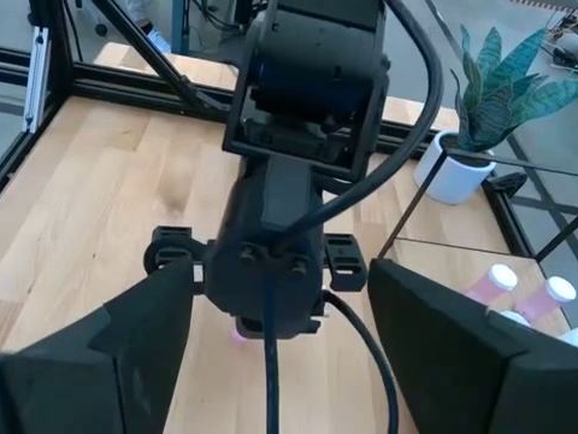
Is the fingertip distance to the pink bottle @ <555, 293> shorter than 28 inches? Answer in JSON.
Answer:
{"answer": true}
